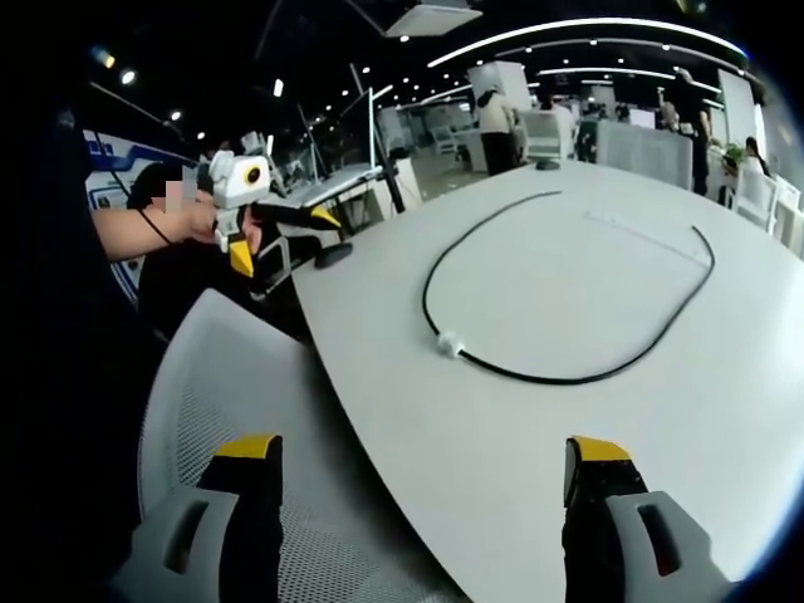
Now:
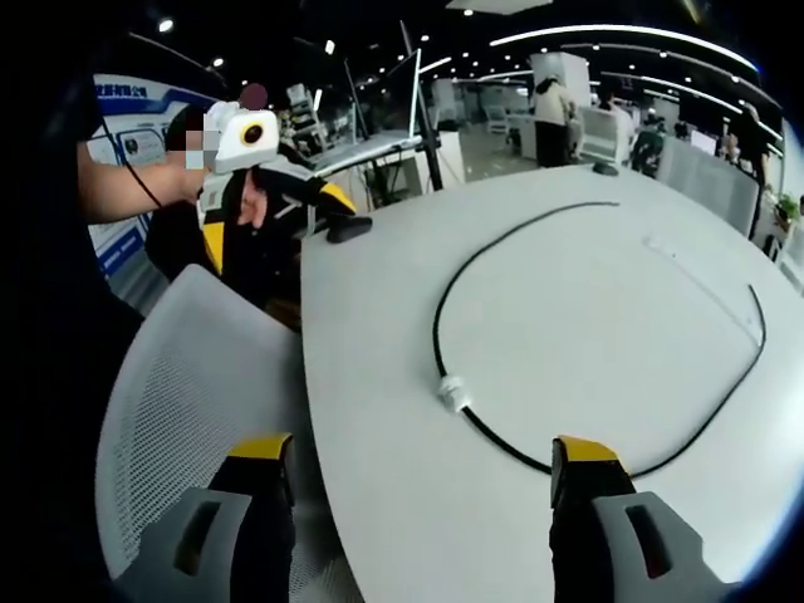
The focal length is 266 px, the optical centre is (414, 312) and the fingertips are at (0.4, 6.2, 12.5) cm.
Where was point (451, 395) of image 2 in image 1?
[448, 345]
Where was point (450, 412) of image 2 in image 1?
[450, 358]
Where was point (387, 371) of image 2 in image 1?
[393, 342]
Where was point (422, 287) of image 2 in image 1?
[407, 280]
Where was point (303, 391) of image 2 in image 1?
[322, 376]
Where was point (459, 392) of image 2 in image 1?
[453, 341]
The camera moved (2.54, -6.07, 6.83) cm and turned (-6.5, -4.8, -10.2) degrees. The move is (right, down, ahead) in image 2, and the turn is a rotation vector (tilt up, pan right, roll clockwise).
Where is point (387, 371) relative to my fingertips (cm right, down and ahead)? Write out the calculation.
Match in image 1: (393, 342)
Lens distortion: small
With the camera's turn undone = (393, 342) rotated by (6.5, 4.8, 10.2) degrees = (413, 310)
Parallax in y = 310 - 371 = -61 px
Pixels from centre = 310 - 312 = -2 px
Depth = (focal length * move down - pixels from centre * move ahead) / parallax = (266 * (-6.07) - (-2) * 6.83) / (-61) = (-1614.62 - (-13.66)) / (-61) = -1600.96 / (-61) = 26.2 cm
Right of the camera ≈ -2.7 cm
Down from the camera ≈ 6.0 cm
Offset = (right, down, depth) - fingertips = (-2.7, 6.0, 26.2) - (0.4, 6.2, 12.5) = (-3.1, -0.2, 13.7) cm
Is that point where the fingertips would close? no
